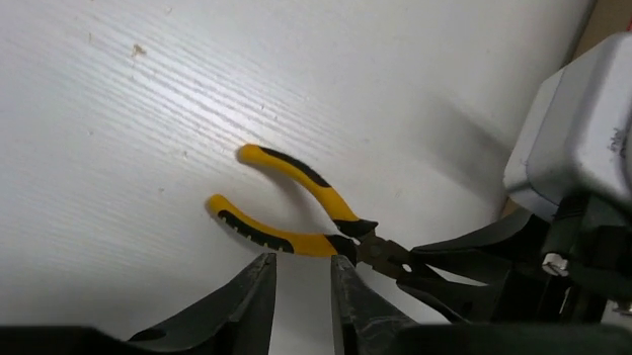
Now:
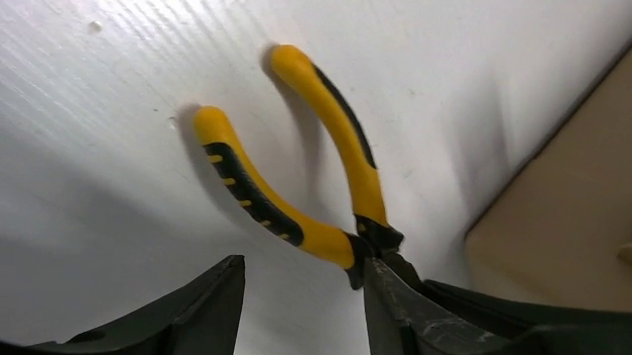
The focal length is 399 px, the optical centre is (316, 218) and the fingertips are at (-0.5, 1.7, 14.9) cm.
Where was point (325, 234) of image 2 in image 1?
[309, 240]
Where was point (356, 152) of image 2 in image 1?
[311, 183]
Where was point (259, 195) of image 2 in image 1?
[253, 230]
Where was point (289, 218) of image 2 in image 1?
[278, 238]
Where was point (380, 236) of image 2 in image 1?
[353, 228]
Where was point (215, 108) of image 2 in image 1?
[216, 197]
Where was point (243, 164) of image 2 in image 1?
[237, 216]
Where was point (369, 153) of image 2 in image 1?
[321, 180]
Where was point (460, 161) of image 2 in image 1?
[447, 166]
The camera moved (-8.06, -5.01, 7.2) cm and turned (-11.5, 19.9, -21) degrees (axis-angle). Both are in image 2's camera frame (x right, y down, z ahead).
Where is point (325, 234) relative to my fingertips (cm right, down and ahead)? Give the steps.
In image 1: (309, 240)
Lens distortion: small
Corrected for the turn = (309, 240) rotated by (11.5, -19.9, 21) degrees = (173, 128)
Shift in x = 173 - 325 = -152 px
Pixels from centre = 173 - 316 = -143 px
Depth = (focal length × move right - pixels from centre × move ahead) / shift = (399 × (-8.06) - (-143) × 7.2) / (-152) = (-3215.94 - (-1029.6)) / (-152) = -2186.34 / (-152) = 14.4 cm
Right of the camera = (x - centre x) × depth / focal length = (325 - 316) × 14.4 / 399 = 0.3 cm
Down from the camera = (y - centre y) × depth / focal length = (234 - 218) × 14.4 / 399 = 0.6 cm
From the fingertips = (right, down, depth) - fingertips = (0.3, 0.6, 14.4) - (-0.5, 1.7, 14.9) = (0.8, -1.1, -0.5) cm
Between the fingers? maybe
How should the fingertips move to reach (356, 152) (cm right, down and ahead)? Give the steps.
In image 1: (311, 183)
Lens distortion: small
Corrected for the turn = (311, 183) rotated by (11.5, -19.9, 21) degrees = (196, 69)
Shift in x = 196 - 356 = -160 px
Pixels from centre = 196 - 316 = -120 px
Depth = (focal length × move right - pixels from centre × move ahead) / shift = (399 × (-8.06) - (-120) × 7.2) / (-160) = (-3215.94 - (-864)) / (-160) = -2351.94 / (-160) = 14.7 cm
Right of the camera = (x - centre x) × depth / focal length = (356 - 316) × 14.7 / 399 = 1.5 cm
Down from the camera = (y - centre y) × depth / focal length = (152 - 218) × 14.7 / 399 = -2.4 cm
From the fingertips = (right, down, depth) - fingertips = (1.5, -2.4, 14.7) - (-0.5, 1.7, 14.9) = (2.0, -4.1, -0.2) cm
Between the fingers? no
